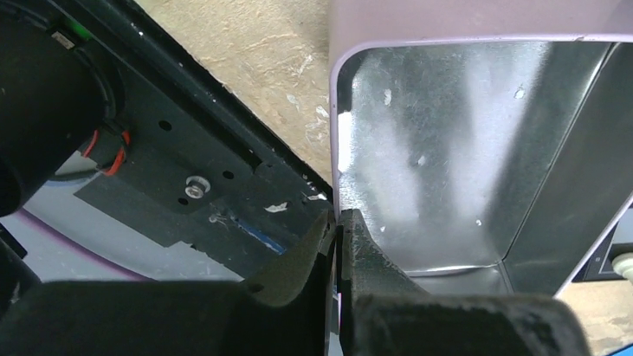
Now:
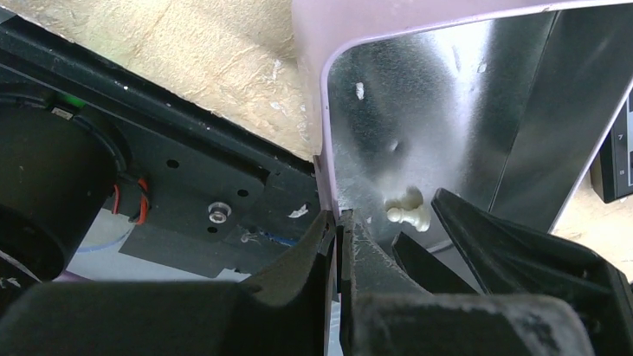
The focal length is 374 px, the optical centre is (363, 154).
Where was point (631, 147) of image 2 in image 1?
[615, 240]
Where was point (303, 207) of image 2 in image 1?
[283, 204]
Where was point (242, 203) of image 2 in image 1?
[224, 184]
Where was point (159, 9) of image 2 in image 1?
out of view
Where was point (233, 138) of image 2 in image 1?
[236, 117]
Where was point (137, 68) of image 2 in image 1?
[159, 17]
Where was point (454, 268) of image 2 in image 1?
hidden
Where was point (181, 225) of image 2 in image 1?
[150, 187]
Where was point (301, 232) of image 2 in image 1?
[272, 227]
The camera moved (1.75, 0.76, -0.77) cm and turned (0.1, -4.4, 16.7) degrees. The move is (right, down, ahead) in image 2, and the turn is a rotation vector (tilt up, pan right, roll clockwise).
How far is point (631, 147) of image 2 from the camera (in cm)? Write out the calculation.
Same point in image 1: (615, 240)
Lens distortion: small
With the camera's turn undone = (615, 240) rotated by (-0.1, 4.4, -16.7) degrees = (674, 161)
Shift in x = 674 - 631 = 43 px
Pixels from centre = 674 - 363 = 311 px
Depth = (focal length · move right - pixels from centre · move ahead) / shift = (374 · 1.75 - 311 · (-0.77)) / 43 = (654.5 - (-239.47)) / 43 = 893.97 / 43 = 20.8 cm
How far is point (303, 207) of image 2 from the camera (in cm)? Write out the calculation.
Same point in image 1: (283, 204)
Lens distortion: small
With the camera's turn undone = (283, 204) rotated by (-0.1, 4.4, -16.7) degrees = (330, 221)
Shift in x = 330 - 303 = 27 px
Pixels from centre = 330 - 363 = -33 px
Depth = (focal length · move right - pixels from centre · move ahead) / shift = (374 · 1.75 - (-33) · (-0.77)) / 27 = (654.5 - 25.41) / 27 = 629.09 / 27 = 23.3 cm
